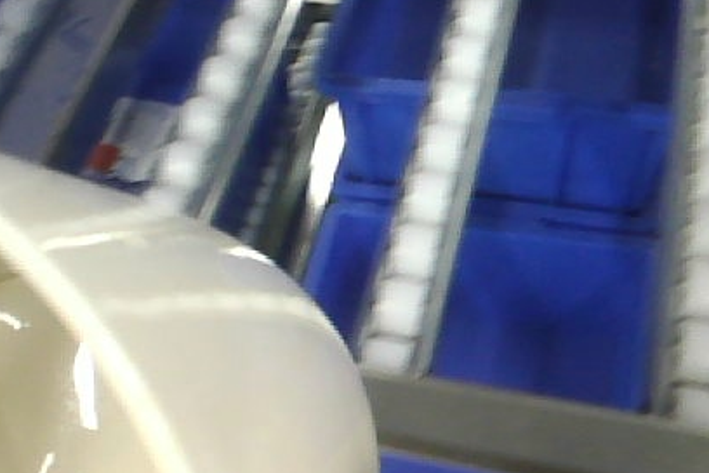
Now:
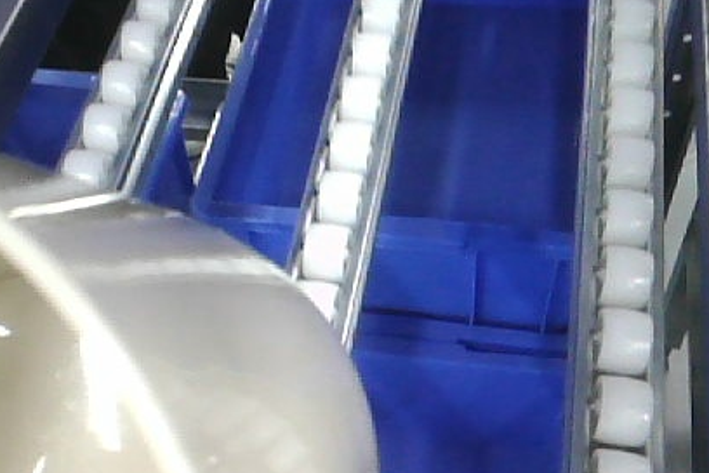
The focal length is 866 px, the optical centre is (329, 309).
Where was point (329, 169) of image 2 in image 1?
[471, 4]
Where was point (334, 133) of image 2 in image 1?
out of view
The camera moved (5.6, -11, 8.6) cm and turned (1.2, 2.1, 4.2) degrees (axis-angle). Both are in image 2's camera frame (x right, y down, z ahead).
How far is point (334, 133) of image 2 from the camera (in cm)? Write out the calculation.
Same point in image 1: out of view, so can't triangulate
Depth by eye ≈ 48.2 cm
